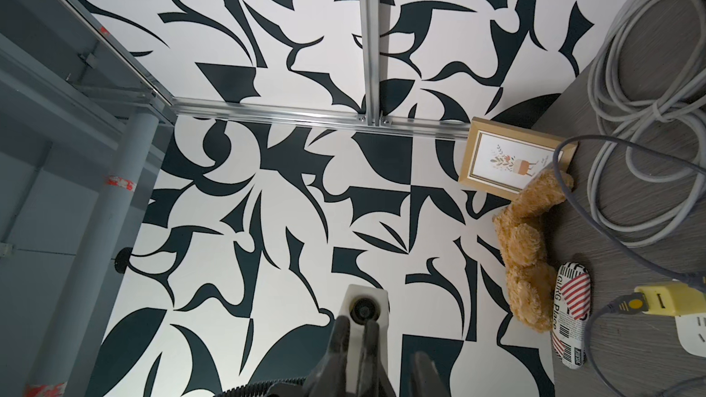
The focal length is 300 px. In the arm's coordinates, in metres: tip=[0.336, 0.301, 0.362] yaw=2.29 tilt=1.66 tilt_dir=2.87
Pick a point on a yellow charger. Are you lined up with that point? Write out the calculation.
Yellow charger: pixel (673, 299)
Spot straight below the gripper: (385, 367)
Offset right in the image ≈ 0.092 m
Offset up in the image ≈ 0.180 m
Image right, in the arm's axes = (cos(yaw), sin(yaw)) = (cos(2.29), sin(2.29)) = (-0.659, 0.752)
Image up, in the arm's axes = (-sin(yaw), cos(yaw)) = (-0.752, -0.659)
Move = offset right × image right + offset up × image up = 0.092 × (-0.659, 0.752) + 0.180 × (-0.752, -0.659) = (-0.196, -0.049) m
Target = tip + move = (0.336, 0.301) + (-0.196, -0.049) = (0.140, 0.252) m
Length of the move = √((-0.196)² + (-0.049)²) = 0.202 m
Lined up (within 0.02 m)? 0.202 ≥ 0.02, so no
